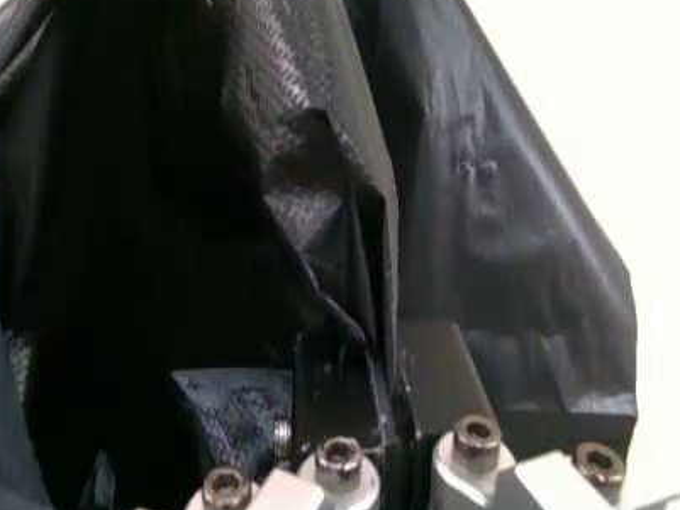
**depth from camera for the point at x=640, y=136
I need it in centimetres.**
21.4 centimetres

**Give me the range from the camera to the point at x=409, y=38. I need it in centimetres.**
15.4 centimetres

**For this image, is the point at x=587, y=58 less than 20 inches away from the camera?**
Yep

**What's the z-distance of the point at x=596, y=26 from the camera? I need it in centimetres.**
20.5 centimetres

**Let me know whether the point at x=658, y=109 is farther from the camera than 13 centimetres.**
Yep

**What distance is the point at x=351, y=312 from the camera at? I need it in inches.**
4.4 inches

